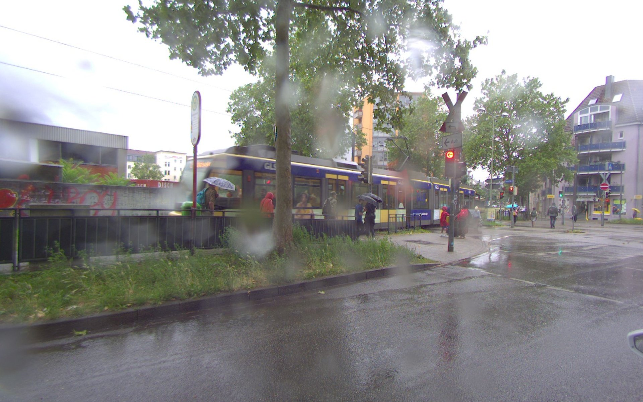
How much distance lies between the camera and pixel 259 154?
11.8 meters

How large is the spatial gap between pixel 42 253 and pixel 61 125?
17.1 meters

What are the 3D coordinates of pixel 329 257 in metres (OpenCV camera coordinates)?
(0.12, 1.13, 7.19)

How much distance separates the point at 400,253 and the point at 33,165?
17.9 m

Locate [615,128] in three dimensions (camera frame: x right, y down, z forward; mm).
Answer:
(38032, -9430, 43068)

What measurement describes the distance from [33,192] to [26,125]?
694 centimetres

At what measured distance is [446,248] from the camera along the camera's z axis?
10623 mm

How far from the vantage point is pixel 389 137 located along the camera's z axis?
56.0 m

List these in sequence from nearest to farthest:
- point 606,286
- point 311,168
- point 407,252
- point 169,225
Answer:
point 169,225 → point 407,252 → point 311,168 → point 606,286

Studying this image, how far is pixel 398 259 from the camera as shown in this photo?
8.22 m

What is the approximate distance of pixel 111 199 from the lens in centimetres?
1576

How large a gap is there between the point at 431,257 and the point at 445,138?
4.12 metres

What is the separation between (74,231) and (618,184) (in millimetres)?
56274

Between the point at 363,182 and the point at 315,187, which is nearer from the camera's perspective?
the point at 315,187

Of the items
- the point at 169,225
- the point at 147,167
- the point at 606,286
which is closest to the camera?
the point at 169,225

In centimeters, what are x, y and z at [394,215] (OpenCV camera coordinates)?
(362, 62, 1702)

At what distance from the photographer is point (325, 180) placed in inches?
551

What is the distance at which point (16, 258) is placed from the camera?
539 centimetres

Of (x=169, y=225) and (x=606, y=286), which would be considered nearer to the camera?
(x=169, y=225)

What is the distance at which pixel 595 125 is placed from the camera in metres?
46.2

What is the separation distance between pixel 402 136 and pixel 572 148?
22079mm

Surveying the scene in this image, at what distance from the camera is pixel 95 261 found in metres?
5.25
